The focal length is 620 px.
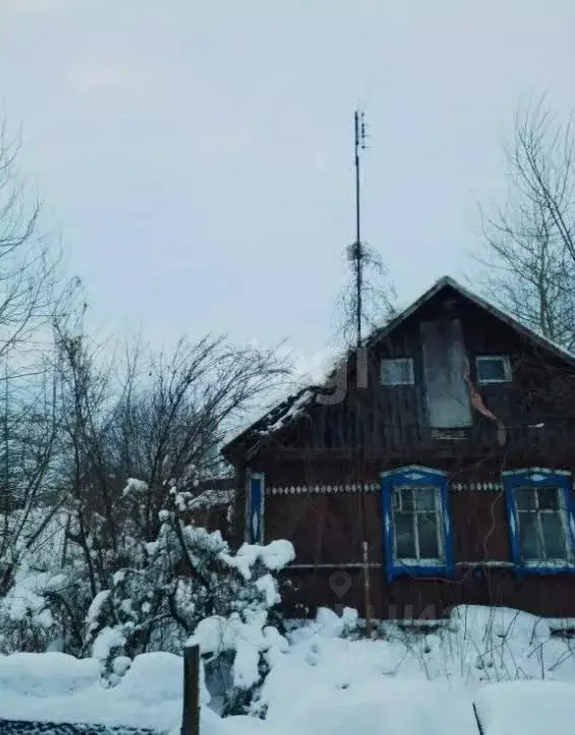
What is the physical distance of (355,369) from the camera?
11.0 metres

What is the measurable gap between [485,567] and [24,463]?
25.9ft

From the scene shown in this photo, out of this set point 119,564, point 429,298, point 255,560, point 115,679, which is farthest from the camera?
point 429,298

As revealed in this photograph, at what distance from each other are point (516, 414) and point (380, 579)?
3.61m

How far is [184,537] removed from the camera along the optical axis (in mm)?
7727

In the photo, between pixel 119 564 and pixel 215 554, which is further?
pixel 119 564

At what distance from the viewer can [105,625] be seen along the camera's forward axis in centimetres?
759

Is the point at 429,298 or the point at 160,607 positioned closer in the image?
the point at 160,607

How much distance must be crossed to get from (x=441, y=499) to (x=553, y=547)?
1.94 m

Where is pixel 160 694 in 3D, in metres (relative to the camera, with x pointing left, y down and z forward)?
(0.94, 2.42, 4.58)

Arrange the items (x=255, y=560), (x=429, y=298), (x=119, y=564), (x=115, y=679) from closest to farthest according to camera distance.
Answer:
(x=115, y=679) < (x=255, y=560) < (x=119, y=564) < (x=429, y=298)

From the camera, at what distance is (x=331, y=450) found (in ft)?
34.1

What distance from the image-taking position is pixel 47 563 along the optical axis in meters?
11.5

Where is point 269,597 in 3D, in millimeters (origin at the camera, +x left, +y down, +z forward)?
(205, 2649, 7141)

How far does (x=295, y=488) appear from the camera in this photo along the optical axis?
1054 centimetres

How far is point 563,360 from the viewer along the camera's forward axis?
1058 cm

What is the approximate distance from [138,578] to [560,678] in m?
5.24

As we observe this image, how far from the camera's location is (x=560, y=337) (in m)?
15.7

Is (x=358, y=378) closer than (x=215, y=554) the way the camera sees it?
No

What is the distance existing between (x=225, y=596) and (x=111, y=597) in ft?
4.57

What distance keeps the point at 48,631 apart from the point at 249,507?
3.49 m

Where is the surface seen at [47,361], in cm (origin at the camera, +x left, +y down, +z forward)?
(431, -11, 1109)

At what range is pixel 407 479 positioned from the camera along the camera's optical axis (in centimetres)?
1054
